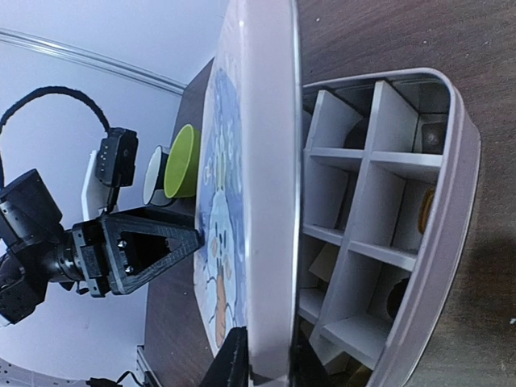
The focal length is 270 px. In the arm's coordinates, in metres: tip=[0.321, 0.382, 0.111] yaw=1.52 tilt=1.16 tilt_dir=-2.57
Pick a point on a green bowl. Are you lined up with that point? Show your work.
Green bowl: at (176, 165)
Where the gripper would land if lowered vertically: (379, 319)
Error right in the picture ≈ -0.301 m
Error up in the picture ≈ 0.232 m
Picture right, in the arm's axes = (cos(yaw), sin(yaw)) = (cos(1.52), sin(1.52)) = (0.051, 0.999)
Picture up, in the arm's axes = (-sin(yaw), cos(yaw)) = (-0.999, 0.051)
Move = error right × picture right + error up × picture up = -0.301 × (0.051, 0.999) + 0.232 × (-0.999, 0.051) = (-0.247, -0.289) m
Target = tip + move = (0.321, 0.382) + (-0.247, -0.289) = (0.074, 0.093) m
Length of the move = √((-0.247)² + (-0.289)²) = 0.380 m
Lined up (within 0.02 m)? 0.380 ≥ 0.02, so no
